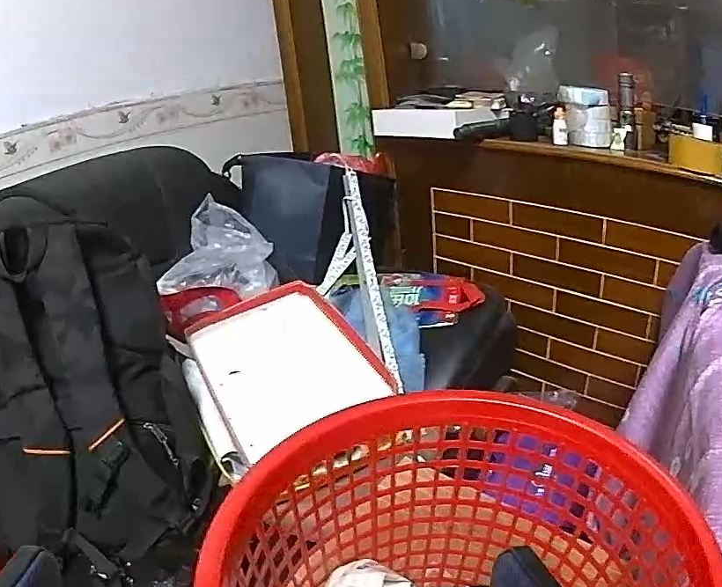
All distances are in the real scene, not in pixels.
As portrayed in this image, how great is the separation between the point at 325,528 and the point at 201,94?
1.356m

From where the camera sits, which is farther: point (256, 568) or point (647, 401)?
point (647, 401)

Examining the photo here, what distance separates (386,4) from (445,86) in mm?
252

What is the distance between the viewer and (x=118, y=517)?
0.573 metres

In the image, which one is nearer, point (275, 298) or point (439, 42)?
point (275, 298)

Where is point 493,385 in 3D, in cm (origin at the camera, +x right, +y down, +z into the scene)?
(26.3, 17.3, 103.4)

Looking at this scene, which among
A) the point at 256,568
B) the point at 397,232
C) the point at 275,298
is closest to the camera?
the point at 256,568

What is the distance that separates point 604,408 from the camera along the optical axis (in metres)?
1.019

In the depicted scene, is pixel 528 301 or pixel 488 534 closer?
pixel 488 534

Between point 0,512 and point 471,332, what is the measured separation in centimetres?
80.4

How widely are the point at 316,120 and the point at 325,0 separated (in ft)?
1.132

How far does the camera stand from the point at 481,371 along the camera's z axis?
957 millimetres

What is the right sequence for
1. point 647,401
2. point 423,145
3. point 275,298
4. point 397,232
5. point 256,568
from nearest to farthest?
point 256,568 < point 647,401 < point 275,298 < point 423,145 < point 397,232

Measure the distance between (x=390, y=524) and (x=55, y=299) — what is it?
503mm

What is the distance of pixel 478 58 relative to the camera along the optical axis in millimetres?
1179

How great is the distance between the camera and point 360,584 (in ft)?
0.761

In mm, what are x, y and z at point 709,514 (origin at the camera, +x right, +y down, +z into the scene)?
(191, 103, 227)

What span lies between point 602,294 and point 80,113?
3.823 feet

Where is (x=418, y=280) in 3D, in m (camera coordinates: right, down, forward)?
(0.116, -0.028, 1.091)

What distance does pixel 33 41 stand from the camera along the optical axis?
0.964 m

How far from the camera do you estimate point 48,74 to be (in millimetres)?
1012

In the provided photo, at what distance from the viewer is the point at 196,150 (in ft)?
4.502

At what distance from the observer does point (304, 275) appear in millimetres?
1025
